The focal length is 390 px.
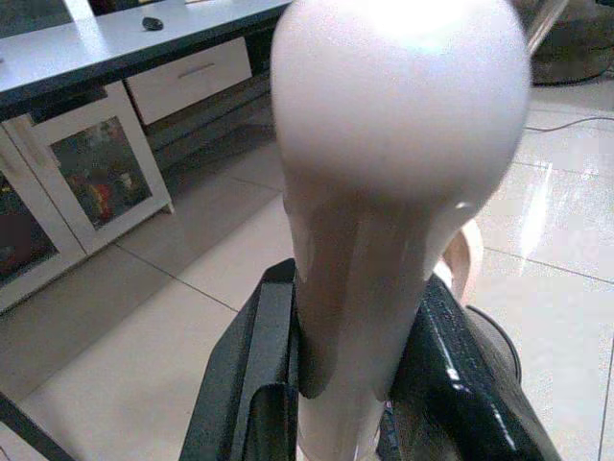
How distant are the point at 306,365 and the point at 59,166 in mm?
1198

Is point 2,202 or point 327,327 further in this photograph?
point 2,202

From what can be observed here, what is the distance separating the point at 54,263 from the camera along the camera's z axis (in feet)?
3.610

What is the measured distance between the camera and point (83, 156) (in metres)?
1.083

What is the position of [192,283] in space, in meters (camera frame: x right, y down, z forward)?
(-0.319, 0.146, 1.064)

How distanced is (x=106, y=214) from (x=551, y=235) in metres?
1.271

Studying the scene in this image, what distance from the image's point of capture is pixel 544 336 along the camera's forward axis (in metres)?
0.801

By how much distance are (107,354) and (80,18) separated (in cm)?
80.9

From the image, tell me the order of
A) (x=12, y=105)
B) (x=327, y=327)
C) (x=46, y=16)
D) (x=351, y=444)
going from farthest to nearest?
1. (x=46, y=16)
2. (x=12, y=105)
3. (x=351, y=444)
4. (x=327, y=327)

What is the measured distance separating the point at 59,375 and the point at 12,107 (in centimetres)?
68.3

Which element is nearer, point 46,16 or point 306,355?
point 306,355

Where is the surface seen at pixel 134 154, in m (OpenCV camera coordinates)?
(-0.541, -0.239, 1.203)

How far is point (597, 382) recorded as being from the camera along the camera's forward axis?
71.9 centimetres

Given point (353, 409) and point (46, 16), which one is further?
point (46, 16)

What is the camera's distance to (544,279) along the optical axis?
2.965ft

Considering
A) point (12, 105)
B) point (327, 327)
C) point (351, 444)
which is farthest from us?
point (12, 105)

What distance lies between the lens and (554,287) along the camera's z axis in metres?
0.885

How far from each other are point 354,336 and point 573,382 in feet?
2.854

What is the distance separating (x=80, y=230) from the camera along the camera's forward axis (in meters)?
1.131

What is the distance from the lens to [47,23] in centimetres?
90.8

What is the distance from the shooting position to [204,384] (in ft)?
0.216

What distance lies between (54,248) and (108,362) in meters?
0.416

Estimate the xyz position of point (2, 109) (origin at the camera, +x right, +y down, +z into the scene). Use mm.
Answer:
(-359, -143, 452)
